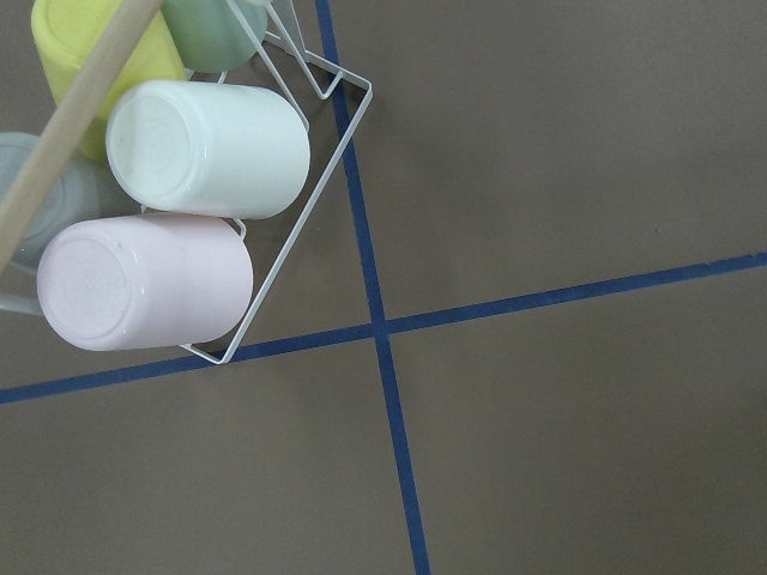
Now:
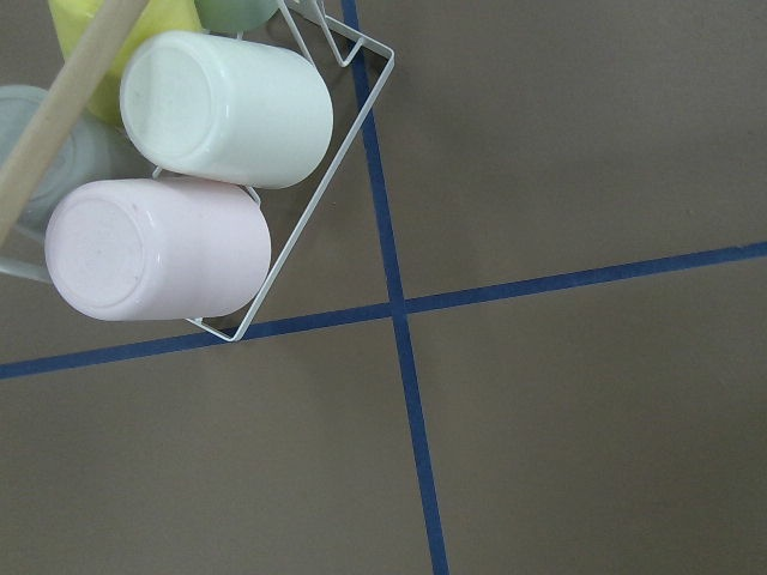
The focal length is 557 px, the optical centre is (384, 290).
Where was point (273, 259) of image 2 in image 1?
[257, 285]
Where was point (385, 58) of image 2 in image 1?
[364, 89]
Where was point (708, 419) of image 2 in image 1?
[681, 431]
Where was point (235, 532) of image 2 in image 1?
[226, 549]
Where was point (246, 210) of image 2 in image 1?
[227, 241]
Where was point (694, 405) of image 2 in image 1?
[667, 417]
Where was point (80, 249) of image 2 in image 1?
[70, 285]
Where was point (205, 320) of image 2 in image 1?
[194, 345]
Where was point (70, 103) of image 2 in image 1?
[59, 150]
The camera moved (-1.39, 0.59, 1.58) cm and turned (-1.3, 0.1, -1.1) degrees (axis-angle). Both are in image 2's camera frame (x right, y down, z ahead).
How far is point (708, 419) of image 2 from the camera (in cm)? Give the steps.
Match in image 1: (681, 431)
Lens distortion: small
Without the rotation = (681, 431) rotated by (1.3, -0.1, 1.1) degrees = (675, 423)
Parallax in x = 675 - 708 = -33 px
Pixels from centre = 675 - 384 = 291 px
Depth = (focal length * move right - pixels from centre * move ahead) / parallax = (557 * (-1.39) - 291 * 1.58) / (-33) = (-774.23 - 459.78) / (-33) = -1234.01 / (-33) = 37.4 cm
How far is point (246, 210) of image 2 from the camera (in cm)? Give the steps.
Match in image 1: (227, 241)
Lens distortion: small
Without the rotation = (227, 241) rotated by (1.3, -0.1, 1.1) degrees = (227, 225)
Parallax in x = 227 - 246 = -19 px
Pixels from centre = 227 - 384 = -157 px
Depth = (focal length * move right - pixels from centre * move ahead) / parallax = (557 * (-1.39) - (-157) * 1.58) / (-19) = (-774.23 - (-248.06)) / (-19) = -526.17 / (-19) = 27.7 cm
